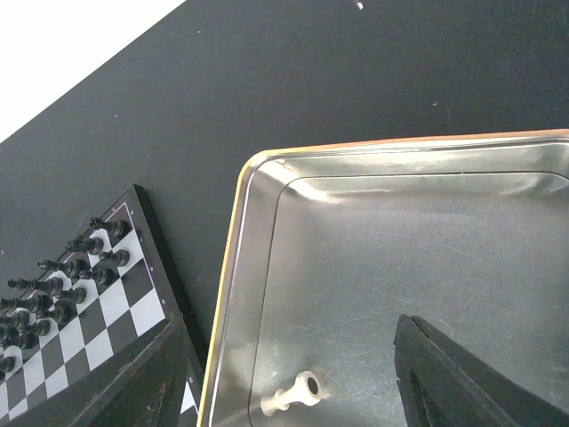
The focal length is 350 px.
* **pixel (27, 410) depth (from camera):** 32.7 centimeters
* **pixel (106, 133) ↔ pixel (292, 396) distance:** 35.1 centimeters
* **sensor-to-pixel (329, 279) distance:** 23.0 centimeters
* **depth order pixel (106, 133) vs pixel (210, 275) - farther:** Pixel (106, 133)
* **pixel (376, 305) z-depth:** 21.2 centimeters
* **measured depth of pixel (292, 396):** 20.8 centimeters
